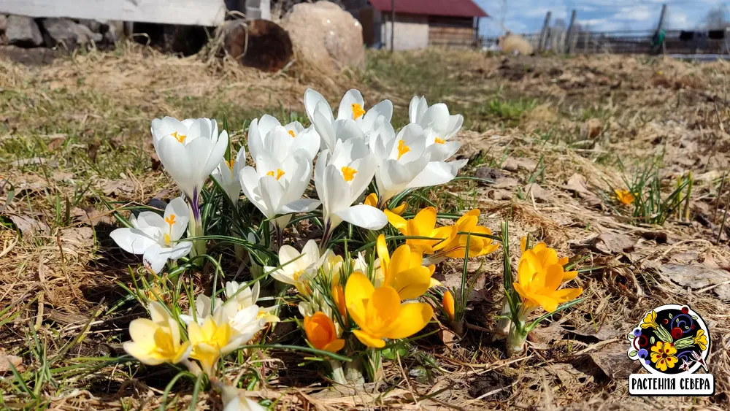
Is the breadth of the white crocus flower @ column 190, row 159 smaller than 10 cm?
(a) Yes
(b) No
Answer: a
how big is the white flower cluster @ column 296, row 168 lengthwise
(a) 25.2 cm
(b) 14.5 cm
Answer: a
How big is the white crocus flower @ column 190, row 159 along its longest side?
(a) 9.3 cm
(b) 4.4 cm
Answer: a
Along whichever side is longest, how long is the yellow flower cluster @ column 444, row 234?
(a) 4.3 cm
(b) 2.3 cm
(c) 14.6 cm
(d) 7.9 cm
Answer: d
